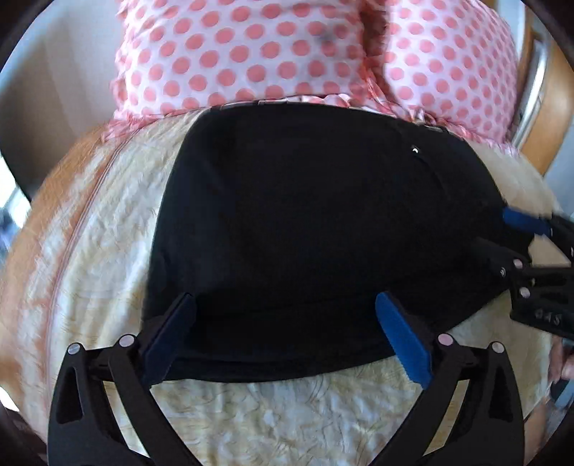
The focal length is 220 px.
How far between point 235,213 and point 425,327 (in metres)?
0.114

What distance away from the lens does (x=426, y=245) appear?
4.55 inches

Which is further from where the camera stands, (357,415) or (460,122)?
(460,122)

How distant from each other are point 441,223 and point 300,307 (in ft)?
0.353

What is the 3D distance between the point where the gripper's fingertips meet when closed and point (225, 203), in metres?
0.065

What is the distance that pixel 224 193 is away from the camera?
0.136 meters

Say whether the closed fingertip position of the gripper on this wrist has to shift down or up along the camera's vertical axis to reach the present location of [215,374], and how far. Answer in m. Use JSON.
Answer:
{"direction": "down", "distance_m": 0.036}

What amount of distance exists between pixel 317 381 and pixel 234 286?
0.066 m

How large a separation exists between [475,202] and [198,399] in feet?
0.783

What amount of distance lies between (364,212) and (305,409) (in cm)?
11.5

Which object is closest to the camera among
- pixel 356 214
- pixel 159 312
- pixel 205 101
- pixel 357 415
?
pixel 357 415

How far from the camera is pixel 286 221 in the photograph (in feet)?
0.406

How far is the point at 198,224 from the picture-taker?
0.123m

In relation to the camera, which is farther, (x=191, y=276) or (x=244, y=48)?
(x=244, y=48)

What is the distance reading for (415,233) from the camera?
119mm

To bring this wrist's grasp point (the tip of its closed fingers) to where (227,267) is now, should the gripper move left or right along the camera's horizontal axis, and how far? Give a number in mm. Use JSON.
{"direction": "left", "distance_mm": 31}

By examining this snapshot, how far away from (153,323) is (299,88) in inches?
13.16

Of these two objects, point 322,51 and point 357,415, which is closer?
point 357,415

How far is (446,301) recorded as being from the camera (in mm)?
104

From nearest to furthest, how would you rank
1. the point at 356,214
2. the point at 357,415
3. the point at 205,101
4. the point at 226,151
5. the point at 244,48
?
the point at 357,415, the point at 356,214, the point at 226,151, the point at 244,48, the point at 205,101

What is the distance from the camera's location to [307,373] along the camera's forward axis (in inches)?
3.66

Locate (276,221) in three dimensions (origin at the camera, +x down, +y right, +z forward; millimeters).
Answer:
(-7, -6, 124)

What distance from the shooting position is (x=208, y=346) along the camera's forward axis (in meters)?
0.096

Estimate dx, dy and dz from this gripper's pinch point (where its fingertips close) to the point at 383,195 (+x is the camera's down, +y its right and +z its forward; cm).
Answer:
(-6.1, 6.4, 0.4)

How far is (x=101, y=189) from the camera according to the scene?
0.184m

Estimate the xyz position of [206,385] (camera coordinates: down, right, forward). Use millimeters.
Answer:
(78, -41, 89)

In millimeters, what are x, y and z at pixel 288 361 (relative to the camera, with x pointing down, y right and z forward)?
(61, 1, 94)
